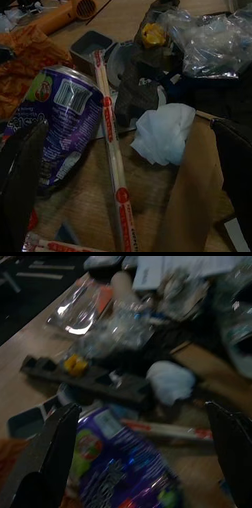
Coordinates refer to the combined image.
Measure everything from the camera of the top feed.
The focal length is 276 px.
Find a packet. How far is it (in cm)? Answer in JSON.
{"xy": [54, 119], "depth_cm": 21.6}
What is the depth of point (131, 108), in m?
0.23
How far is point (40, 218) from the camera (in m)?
0.22
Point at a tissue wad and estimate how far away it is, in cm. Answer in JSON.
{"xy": [163, 133], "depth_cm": 19.0}
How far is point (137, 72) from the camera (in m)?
0.25
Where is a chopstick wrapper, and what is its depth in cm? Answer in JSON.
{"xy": [113, 153], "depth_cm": 22.1}
